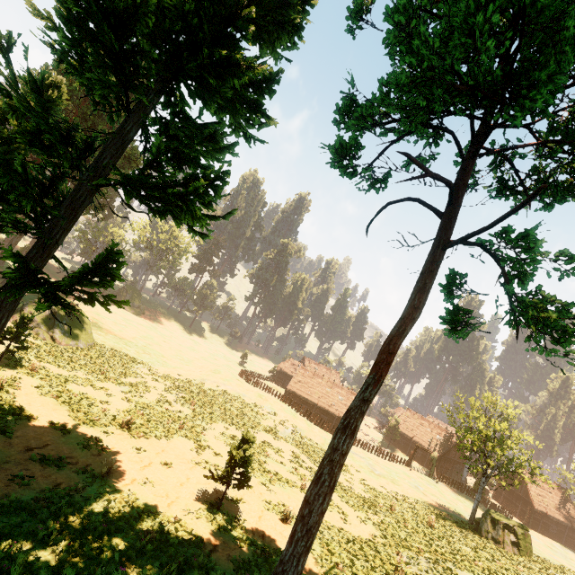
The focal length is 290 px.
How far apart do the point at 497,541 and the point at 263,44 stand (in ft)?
128

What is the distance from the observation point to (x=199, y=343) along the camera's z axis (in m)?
66.4

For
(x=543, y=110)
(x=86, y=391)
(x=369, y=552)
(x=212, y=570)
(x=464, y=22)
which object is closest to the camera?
(x=543, y=110)

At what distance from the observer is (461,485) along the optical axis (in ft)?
148

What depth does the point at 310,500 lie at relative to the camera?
8891 mm

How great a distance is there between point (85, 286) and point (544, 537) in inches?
2805

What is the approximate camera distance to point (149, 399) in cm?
2394

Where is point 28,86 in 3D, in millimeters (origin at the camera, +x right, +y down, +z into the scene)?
(-8614, -6673, 9555)

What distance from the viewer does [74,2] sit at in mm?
8500

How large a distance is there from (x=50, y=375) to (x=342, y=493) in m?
23.6

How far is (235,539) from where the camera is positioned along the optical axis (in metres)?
11.7

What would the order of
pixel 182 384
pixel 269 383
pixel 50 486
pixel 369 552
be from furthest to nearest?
pixel 269 383 → pixel 182 384 → pixel 369 552 → pixel 50 486

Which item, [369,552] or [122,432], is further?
[122,432]

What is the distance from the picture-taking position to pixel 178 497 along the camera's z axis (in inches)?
515

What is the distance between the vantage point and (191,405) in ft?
89.3

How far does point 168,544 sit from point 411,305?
11.5 metres

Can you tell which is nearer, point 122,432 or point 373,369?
point 373,369

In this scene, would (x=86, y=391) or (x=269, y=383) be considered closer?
(x=86, y=391)

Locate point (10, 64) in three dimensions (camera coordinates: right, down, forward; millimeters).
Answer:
(-9799, -7893, 10164)

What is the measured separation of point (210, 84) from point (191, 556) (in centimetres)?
1673

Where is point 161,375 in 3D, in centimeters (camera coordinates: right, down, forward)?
(-1438, 998, 3275)

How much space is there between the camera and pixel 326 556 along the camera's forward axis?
13016 mm

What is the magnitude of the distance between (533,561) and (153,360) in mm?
41109
